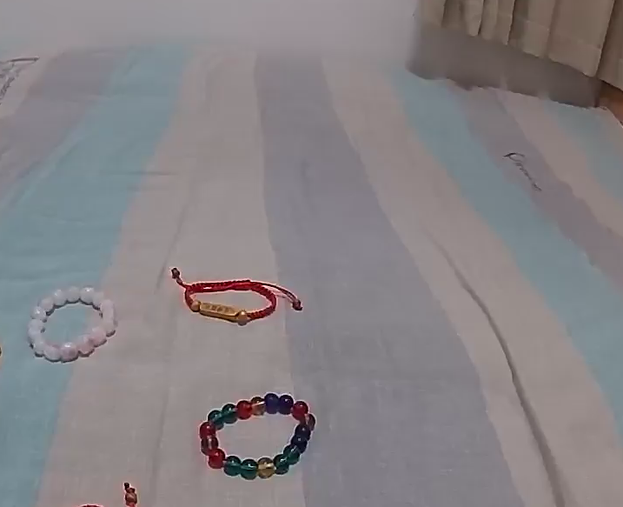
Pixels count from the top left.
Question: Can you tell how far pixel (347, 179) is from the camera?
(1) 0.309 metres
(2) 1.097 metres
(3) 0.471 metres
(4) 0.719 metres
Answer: 4

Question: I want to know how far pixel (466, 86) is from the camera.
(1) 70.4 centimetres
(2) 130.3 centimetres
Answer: 2

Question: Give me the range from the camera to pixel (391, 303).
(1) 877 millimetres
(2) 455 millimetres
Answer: 2

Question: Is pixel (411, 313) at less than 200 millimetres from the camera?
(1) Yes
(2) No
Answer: 2

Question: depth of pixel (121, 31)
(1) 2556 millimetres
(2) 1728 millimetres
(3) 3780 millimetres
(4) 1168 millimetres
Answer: 4

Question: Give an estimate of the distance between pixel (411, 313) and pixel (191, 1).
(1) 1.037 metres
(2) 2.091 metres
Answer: 1

